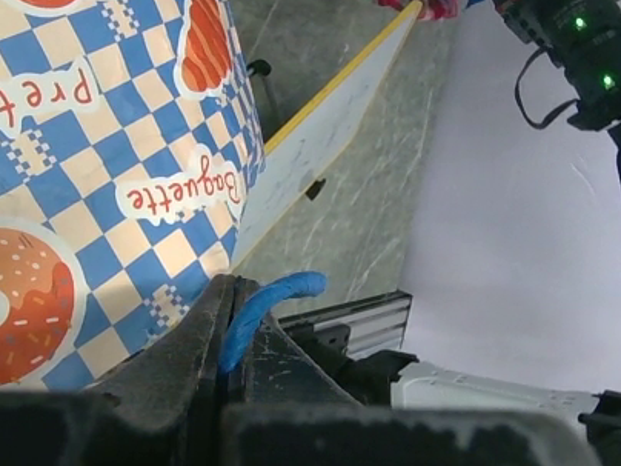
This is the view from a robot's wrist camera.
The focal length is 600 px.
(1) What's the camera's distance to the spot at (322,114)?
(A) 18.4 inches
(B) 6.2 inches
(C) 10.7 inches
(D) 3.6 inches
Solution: (A)
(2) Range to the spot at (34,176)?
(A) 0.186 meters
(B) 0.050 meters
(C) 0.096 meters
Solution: (A)
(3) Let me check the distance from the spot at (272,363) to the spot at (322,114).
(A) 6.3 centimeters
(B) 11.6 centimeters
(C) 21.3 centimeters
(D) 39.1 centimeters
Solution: (D)
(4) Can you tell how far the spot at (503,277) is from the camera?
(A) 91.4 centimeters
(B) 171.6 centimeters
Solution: (A)
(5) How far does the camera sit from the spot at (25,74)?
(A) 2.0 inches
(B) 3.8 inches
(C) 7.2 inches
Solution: (C)
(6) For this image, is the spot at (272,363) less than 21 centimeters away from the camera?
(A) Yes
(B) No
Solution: (A)
